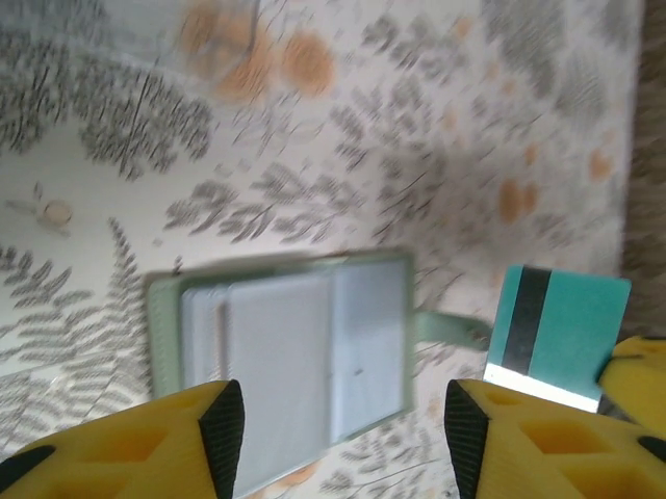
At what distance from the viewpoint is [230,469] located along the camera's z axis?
0.09 metres

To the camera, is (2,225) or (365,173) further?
(365,173)

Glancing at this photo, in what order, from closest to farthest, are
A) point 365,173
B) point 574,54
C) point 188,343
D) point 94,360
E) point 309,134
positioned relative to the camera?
point 94,360
point 188,343
point 309,134
point 365,173
point 574,54

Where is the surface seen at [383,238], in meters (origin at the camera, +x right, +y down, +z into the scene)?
(0.028, -0.007, 0.240)

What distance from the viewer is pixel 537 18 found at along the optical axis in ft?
1.14

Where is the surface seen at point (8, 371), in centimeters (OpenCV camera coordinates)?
(-10.5, 3.9, 12.8)

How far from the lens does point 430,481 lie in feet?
0.97

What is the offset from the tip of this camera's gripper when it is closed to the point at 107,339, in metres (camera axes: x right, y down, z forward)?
(-0.085, -0.002, 0.053)

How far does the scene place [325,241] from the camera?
21.1 centimetres

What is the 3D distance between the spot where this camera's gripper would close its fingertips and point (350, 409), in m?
0.15

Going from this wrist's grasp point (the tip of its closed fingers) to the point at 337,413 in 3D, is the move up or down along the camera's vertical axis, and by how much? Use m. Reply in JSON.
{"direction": "down", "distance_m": 0.057}

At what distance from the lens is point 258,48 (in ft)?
0.58

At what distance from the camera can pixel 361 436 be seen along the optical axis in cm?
24.2

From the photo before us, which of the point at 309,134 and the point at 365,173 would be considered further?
the point at 365,173

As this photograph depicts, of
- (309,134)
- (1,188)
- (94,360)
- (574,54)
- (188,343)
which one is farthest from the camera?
(574,54)

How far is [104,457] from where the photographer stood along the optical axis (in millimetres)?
64

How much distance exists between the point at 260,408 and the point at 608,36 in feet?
1.82

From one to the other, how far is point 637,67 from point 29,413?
2.409 feet

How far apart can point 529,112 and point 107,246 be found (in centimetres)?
34.5

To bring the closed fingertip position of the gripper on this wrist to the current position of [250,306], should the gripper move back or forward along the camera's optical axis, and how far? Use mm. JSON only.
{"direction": "forward", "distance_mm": 90}

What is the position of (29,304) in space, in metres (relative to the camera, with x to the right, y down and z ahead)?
(-0.100, 0.018, 0.130)

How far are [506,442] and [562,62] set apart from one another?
434mm

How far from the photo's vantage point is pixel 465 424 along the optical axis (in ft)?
0.26

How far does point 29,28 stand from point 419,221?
0.684 feet

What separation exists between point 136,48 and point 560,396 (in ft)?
0.73

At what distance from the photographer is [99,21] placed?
0.447 ft

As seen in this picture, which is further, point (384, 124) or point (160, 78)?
point (384, 124)
